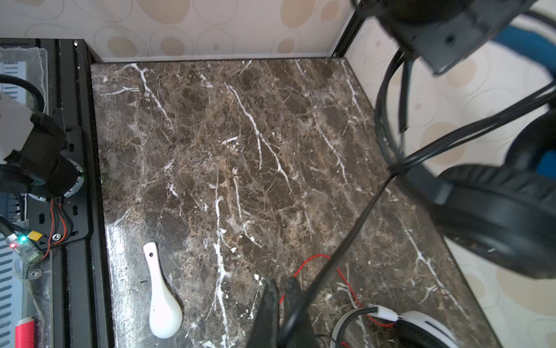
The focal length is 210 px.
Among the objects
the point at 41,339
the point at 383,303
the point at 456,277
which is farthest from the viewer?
the point at 456,277

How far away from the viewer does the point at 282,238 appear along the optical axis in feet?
1.378

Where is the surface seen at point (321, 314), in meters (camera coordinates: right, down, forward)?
(0.082, 0.247, 0.387)

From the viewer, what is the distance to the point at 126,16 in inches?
17.62

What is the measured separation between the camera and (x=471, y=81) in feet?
1.458

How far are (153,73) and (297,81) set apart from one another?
0.368m

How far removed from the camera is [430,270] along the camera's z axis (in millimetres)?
487

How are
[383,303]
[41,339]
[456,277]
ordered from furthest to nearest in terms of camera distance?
[456,277] → [383,303] → [41,339]

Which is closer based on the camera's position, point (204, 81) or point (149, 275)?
point (149, 275)

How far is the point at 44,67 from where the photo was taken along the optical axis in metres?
0.412

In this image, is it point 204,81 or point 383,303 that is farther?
point 204,81

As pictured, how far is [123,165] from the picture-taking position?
1.281ft

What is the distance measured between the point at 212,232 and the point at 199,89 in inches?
12.57

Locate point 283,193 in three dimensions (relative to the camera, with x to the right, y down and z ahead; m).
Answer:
(0.014, 0.040, 0.457)

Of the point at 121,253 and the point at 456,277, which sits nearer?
the point at 121,253

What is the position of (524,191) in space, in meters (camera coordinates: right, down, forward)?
(0.178, 0.012, 0.144)

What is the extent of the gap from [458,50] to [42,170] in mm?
441

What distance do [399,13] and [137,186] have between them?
0.440 meters

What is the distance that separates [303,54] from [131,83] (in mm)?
527

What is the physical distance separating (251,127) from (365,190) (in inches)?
12.73

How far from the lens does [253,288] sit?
1.225ft

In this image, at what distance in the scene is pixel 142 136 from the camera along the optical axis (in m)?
0.420

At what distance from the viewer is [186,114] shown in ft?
1.517
